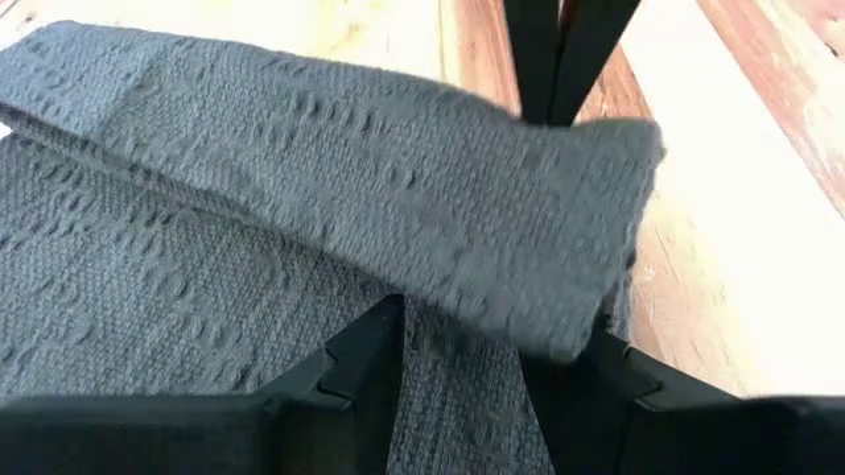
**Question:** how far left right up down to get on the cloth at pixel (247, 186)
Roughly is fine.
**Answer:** Left by 6 cm, up by 3 cm.

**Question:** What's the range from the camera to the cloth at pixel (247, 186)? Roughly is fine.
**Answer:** 12 cm.

